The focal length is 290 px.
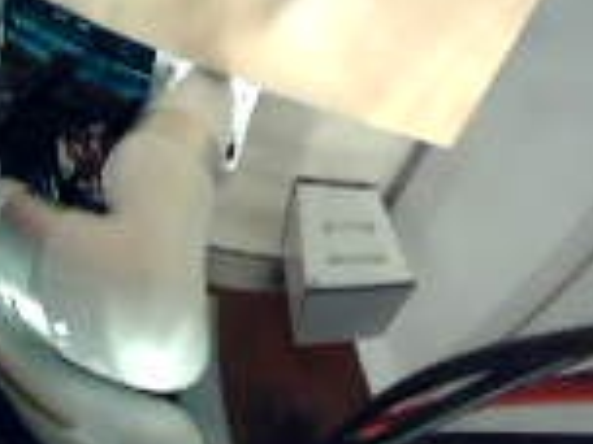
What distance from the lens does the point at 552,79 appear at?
51.9 centimetres

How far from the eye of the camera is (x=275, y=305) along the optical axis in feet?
5.512

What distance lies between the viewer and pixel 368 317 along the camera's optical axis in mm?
1206

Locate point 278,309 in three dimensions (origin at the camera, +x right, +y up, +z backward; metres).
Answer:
(-0.108, -0.451, -1.663)

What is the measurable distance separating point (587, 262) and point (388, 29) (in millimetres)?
715

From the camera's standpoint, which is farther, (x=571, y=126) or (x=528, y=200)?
(x=528, y=200)

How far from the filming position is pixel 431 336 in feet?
3.544

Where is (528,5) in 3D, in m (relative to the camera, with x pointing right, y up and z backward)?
(0.276, 0.257, -0.212)

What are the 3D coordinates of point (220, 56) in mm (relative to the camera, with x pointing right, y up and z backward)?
(-94, 163, -298)

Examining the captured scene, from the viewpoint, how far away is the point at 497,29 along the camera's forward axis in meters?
0.245

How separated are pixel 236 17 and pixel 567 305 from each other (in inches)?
34.84

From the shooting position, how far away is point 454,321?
3.145 feet

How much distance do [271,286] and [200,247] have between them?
5.262ft

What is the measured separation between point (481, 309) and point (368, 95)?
82.7 centimetres

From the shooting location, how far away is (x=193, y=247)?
0.662ft

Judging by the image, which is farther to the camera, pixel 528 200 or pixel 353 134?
pixel 353 134

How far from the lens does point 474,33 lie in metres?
0.253

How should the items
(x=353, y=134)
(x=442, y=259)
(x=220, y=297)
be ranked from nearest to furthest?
(x=442, y=259) < (x=353, y=134) < (x=220, y=297)

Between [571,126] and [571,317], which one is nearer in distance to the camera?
[571,126]

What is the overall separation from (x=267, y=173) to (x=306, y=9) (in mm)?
1076

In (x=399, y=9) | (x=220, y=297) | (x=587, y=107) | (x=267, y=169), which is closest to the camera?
(x=399, y=9)

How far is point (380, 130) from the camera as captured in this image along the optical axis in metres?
1.146

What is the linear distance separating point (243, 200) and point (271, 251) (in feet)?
1.315
